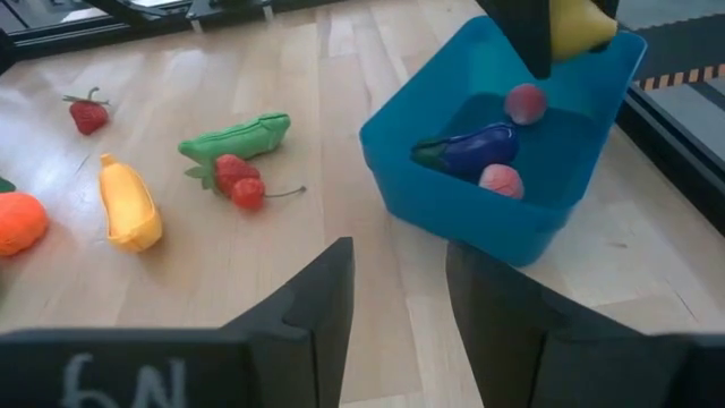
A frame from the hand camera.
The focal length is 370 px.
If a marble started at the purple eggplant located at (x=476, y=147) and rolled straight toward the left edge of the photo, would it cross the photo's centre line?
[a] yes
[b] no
[a] yes
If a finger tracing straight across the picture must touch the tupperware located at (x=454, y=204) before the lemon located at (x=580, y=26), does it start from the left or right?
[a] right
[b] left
[b] left
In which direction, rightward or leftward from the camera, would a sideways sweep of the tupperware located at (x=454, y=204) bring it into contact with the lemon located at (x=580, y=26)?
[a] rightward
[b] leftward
[a] rightward
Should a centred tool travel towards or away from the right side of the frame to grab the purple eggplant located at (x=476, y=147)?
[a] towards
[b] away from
[a] towards
